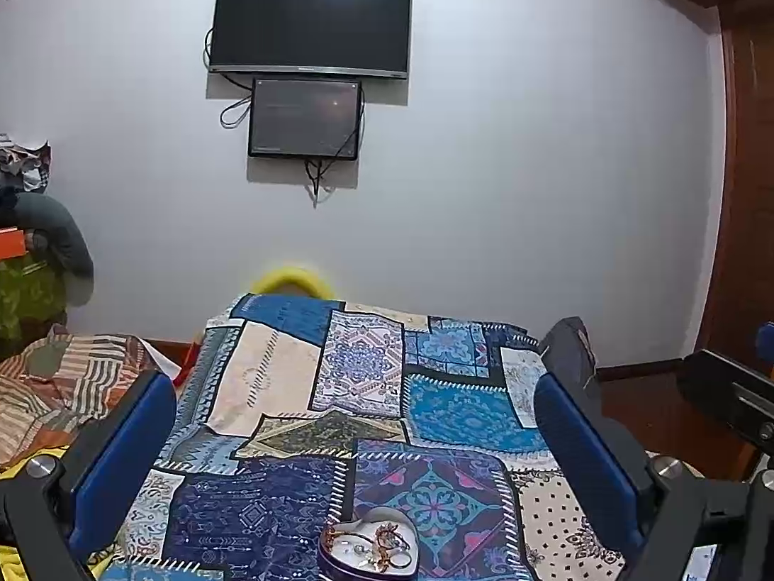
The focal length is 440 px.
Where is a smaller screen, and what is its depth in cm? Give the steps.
Position in the image: (303, 119)
Endpoints: (250, 117), (358, 119)
Apparent span = sqrt((358 - 250)^2 + (119 - 117)^2) = 108 px
Physical span: about 38.6 cm
Depth = focal length * physical span / apparent span = 440 * 38.6 / 108 = 157.3 cm
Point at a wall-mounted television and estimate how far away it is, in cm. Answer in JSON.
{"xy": [311, 20], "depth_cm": 141.8}
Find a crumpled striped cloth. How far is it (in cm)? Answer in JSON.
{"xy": [48, 389], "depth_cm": 84.2}
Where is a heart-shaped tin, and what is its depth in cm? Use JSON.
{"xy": [368, 553], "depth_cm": 33.9}
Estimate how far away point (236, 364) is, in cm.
76.3
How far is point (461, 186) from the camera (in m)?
1.643
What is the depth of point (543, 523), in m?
0.403
